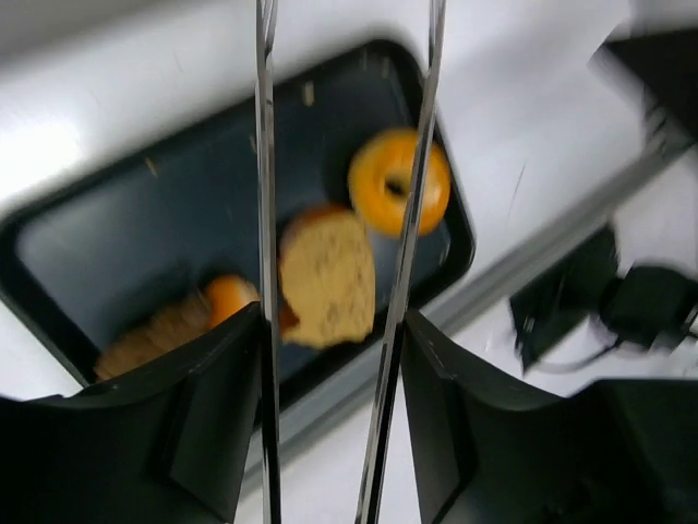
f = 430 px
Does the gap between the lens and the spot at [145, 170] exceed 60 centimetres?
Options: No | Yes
No
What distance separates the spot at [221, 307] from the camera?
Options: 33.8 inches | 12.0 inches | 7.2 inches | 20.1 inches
12.0 inches
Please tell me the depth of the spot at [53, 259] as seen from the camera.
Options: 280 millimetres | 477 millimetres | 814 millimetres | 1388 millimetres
280 millimetres
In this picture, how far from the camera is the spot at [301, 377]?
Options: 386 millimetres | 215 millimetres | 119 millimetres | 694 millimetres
386 millimetres
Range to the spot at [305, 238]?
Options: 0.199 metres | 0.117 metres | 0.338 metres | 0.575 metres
0.338 metres
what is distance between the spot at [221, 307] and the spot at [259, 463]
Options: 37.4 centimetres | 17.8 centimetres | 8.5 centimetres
17.8 centimetres
